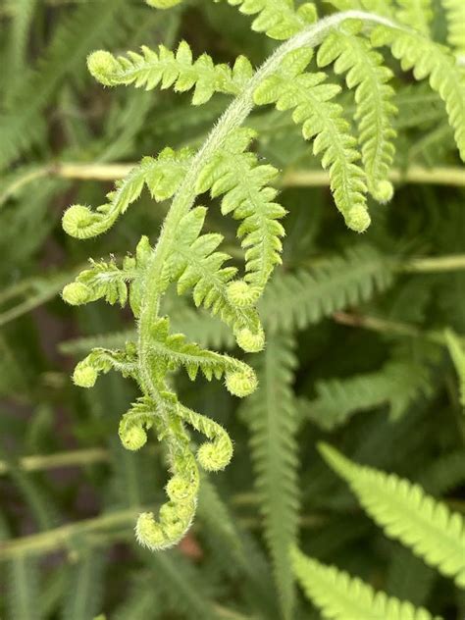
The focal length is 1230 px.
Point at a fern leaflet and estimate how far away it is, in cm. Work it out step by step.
Pixel: (277, 458)
Opposite edges: (271, 338), (286, 617)
Size in the image = sqrt((286 - 271)^2 + (617 - 338)^2) = 279 px
Real size: about 8.0 cm
Distance = focal length * real size / size in the image = 1230 * 8.0 / 279 = 35.3 cm
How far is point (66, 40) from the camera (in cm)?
38.3
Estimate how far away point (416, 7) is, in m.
0.279
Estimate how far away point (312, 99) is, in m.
0.246
